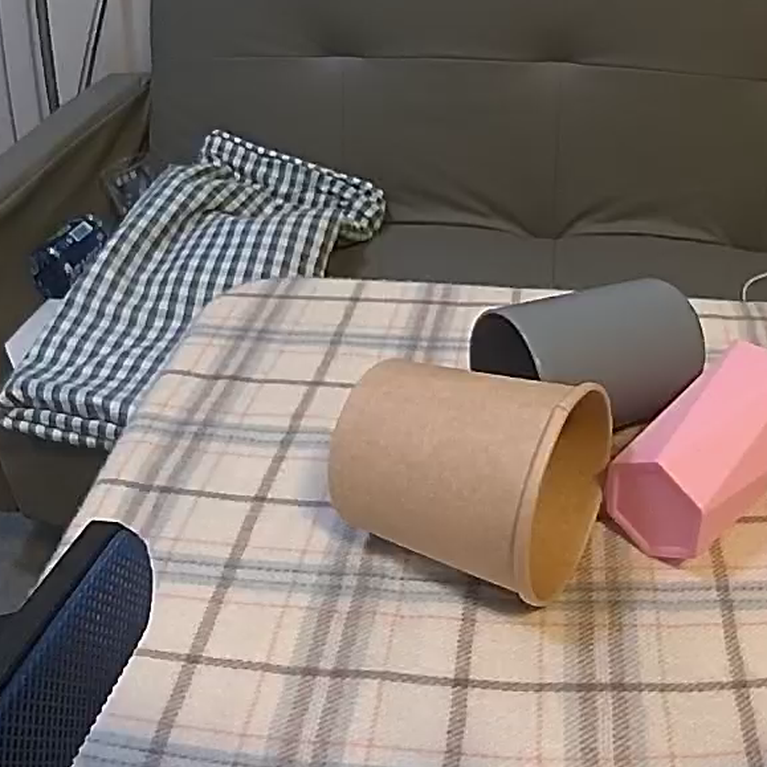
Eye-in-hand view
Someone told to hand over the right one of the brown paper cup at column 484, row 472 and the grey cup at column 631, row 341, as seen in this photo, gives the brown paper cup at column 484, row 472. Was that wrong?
yes
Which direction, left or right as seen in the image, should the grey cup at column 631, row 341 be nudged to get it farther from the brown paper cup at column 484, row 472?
right
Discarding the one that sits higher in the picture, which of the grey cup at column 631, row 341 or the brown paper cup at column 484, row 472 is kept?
the brown paper cup
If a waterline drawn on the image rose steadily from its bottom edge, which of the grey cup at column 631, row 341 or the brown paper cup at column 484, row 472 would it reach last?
the grey cup
